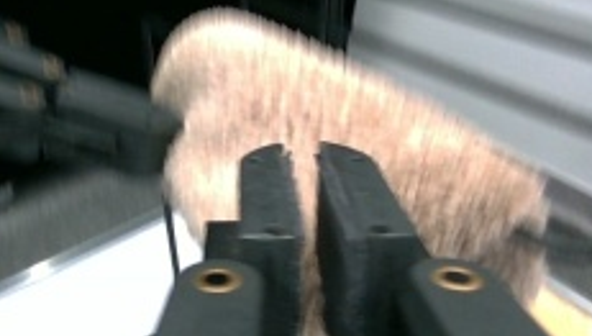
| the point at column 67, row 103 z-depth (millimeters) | 162 |
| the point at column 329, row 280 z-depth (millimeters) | 89 |
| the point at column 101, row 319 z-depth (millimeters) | 429 |
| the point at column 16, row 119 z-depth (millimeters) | 156 |
